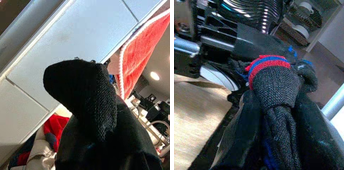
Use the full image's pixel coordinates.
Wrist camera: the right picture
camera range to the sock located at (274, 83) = 7.2 cm
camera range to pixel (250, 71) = 8.3 cm
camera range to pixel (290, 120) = 6.4 cm
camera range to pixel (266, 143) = 6.4 cm
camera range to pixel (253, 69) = 8.2 cm
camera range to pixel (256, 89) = 7.5 cm
